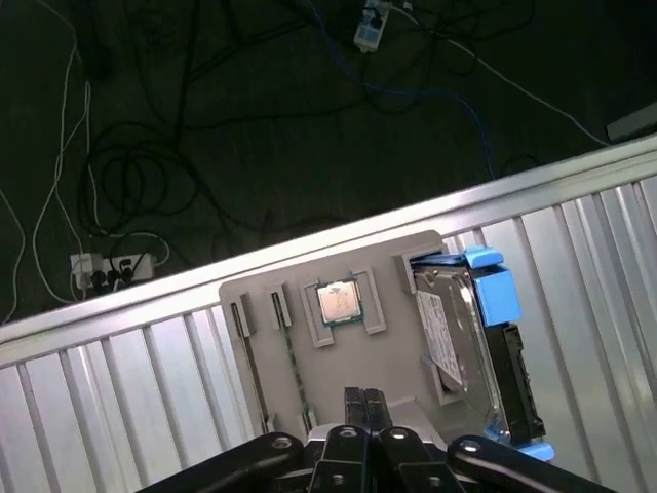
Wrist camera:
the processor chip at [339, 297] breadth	0.03 meters
